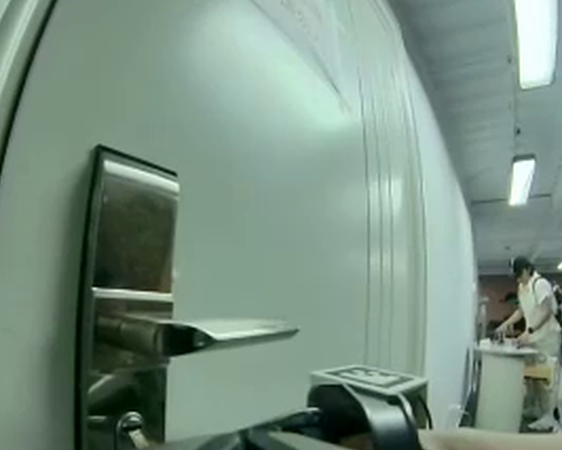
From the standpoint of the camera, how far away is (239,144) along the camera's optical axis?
0.328m

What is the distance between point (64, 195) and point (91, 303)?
0.072 metres

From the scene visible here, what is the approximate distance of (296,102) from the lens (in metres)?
0.439

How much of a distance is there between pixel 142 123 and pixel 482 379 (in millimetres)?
2904

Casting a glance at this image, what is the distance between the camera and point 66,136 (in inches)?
7.24

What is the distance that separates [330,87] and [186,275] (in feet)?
1.429

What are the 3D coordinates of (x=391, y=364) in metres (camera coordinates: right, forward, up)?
(0.258, 0.666, -0.307)

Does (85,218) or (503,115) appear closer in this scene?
(85,218)

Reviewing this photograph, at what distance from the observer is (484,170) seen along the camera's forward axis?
3180 millimetres

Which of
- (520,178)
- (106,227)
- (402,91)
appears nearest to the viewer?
(106,227)

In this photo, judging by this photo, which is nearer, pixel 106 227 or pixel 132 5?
pixel 106 227

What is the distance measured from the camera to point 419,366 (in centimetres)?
80.3

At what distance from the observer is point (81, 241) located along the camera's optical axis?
0.600ft

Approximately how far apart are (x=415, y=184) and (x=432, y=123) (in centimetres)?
93.4

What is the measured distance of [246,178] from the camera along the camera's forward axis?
32.9 centimetres

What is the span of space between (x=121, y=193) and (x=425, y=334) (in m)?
0.892

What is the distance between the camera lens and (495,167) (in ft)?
10.165

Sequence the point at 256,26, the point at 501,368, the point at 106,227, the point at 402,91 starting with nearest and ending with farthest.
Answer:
the point at 106,227
the point at 256,26
the point at 402,91
the point at 501,368

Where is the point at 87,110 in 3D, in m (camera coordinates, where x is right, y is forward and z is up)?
(-0.132, 0.198, 0.085)

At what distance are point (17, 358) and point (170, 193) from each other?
157 millimetres

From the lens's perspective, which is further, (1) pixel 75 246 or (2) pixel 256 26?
(2) pixel 256 26

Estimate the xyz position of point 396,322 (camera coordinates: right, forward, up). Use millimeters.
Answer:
(271, 704, -218)

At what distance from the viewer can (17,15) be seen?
0.158 metres
